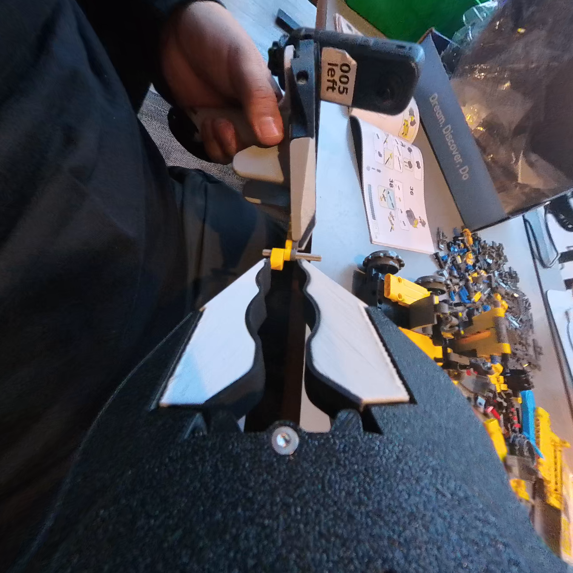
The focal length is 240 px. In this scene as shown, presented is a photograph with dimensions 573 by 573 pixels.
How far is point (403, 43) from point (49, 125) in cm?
24.0

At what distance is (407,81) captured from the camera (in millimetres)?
188

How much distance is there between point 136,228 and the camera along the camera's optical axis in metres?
0.14

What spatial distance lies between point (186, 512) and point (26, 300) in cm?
11.1

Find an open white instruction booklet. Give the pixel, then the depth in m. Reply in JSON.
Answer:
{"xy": [394, 192], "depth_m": 0.324}

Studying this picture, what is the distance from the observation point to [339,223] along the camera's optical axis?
0.26 meters

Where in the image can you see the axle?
(310, 257)

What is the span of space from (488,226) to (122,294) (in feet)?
1.62

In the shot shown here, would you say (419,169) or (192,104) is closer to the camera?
(192,104)

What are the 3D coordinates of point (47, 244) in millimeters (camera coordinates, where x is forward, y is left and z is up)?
(103, 102, 18)

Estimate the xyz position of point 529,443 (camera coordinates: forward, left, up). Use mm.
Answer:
(316, -319, -206)

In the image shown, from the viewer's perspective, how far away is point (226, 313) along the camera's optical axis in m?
0.09

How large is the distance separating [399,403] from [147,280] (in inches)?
6.66

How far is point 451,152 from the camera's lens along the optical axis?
1.297ft

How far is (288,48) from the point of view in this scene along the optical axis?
178 mm

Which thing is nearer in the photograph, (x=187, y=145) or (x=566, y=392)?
(x=187, y=145)

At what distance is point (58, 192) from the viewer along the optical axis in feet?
0.35

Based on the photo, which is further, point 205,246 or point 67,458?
point 205,246

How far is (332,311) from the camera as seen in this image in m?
0.10
